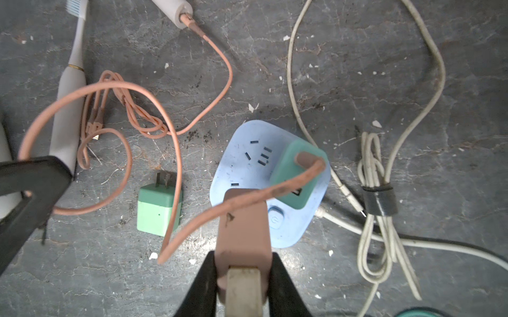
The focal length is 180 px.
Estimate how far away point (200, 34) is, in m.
0.184
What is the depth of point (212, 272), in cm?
7.3
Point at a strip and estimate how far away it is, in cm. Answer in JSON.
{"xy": [239, 164], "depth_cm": 16.7}
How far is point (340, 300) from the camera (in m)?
0.186
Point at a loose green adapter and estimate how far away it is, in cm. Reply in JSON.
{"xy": [157, 211], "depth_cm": 18.6}
